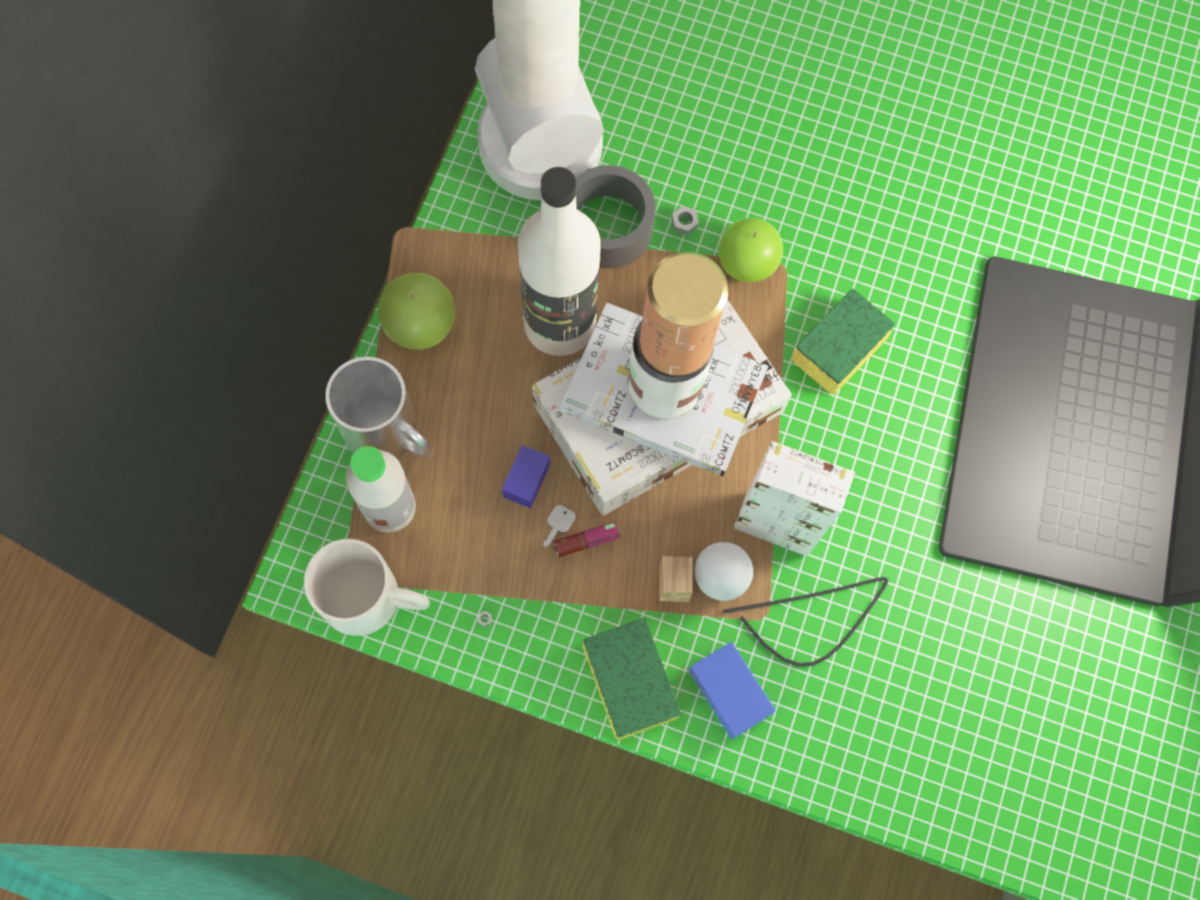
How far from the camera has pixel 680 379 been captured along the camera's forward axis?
3.931ft

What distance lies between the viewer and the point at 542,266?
47.60 inches

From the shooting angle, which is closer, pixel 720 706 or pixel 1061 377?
pixel 720 706

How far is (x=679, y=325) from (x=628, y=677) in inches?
14.36

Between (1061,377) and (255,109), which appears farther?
(255,109)

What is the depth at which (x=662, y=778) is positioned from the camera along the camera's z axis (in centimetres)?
215.8

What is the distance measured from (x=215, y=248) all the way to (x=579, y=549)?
0.657m

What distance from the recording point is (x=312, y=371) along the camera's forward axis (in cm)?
218.4

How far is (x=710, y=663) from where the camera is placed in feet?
4.190

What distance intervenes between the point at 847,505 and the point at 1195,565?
33.6 centimetres

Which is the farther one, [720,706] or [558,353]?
[558,353]

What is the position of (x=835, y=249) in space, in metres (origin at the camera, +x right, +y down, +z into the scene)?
(0.254, -0.217, 1.441)

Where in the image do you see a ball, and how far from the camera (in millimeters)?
[723,571], 1274 millimeters

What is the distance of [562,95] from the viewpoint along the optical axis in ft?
4.318

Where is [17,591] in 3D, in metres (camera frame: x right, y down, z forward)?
(-0.971, 0.236, 2.224)

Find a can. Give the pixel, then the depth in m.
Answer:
[682, 312], 1.083 m

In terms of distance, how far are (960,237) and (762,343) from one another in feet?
0.833

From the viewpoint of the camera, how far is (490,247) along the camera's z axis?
143.1 centimetres

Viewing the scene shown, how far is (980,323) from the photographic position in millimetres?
1406
